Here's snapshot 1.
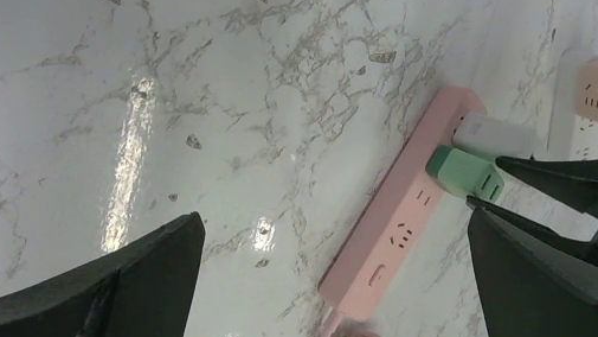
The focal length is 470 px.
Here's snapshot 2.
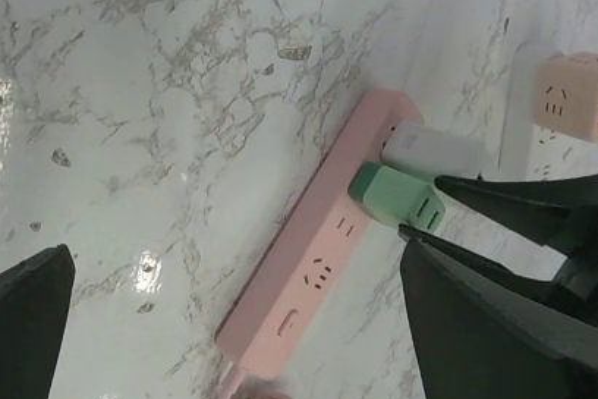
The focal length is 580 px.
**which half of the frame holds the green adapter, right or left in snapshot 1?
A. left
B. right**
B

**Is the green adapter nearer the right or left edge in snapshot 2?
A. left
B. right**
B

